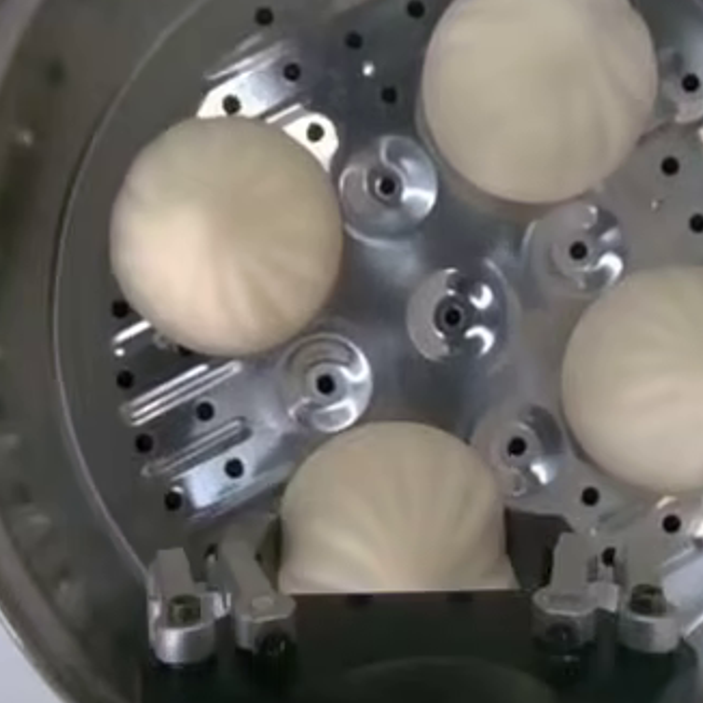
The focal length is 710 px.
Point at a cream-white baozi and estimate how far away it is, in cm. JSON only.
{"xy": [682, 365], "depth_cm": 22.2}
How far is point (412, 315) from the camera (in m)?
0.255
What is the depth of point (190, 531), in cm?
25.4
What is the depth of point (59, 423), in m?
0.241
